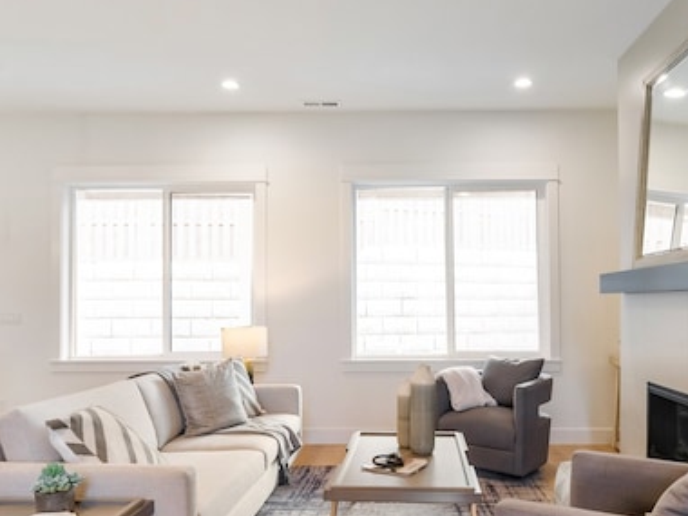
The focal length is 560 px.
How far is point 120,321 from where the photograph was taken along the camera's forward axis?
515 centimetres

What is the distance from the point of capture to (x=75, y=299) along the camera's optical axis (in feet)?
17.1

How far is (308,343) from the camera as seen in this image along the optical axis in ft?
15.7

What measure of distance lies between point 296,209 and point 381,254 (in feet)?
2.72

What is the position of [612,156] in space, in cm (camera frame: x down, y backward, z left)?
(-86, -458, -229)

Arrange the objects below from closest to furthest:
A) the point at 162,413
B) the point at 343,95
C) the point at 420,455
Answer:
1. the point at 420,455
2. the point at 162,413
3. the point at 343,95

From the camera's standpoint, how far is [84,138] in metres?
5.19

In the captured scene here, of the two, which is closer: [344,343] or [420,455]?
[420,455]

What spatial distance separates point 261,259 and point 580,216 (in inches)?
108

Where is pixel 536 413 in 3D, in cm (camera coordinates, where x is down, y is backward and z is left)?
(104, -355, -129)

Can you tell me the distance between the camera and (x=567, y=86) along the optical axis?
4.16 metres

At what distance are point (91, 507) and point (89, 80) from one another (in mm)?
3391

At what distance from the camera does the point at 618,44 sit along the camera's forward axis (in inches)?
138

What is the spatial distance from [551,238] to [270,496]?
2980mm

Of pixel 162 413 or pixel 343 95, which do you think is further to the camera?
pixel 343 95

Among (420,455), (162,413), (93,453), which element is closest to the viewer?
(93,453)

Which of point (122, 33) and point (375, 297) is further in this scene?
point (375, 297)

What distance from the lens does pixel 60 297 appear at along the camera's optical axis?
5101mm

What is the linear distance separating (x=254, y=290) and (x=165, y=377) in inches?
57.8

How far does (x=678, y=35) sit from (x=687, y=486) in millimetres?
2581

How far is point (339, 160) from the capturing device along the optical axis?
16.1 ft

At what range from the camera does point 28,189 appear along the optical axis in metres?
5.22

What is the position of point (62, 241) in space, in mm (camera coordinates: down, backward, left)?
(-124, -5151, 2406)
